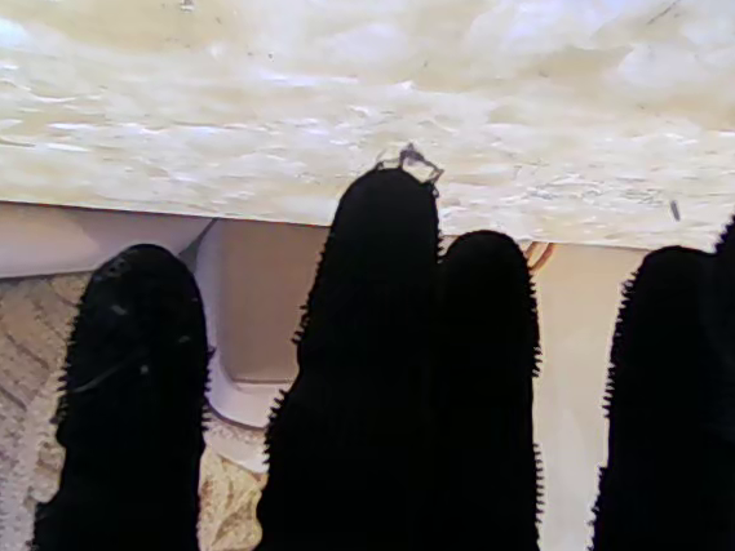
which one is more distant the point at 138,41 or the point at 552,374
the point at 552,374
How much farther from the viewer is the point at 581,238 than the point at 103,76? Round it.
20 cm
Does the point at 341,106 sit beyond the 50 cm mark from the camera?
no
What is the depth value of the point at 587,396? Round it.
42 cm
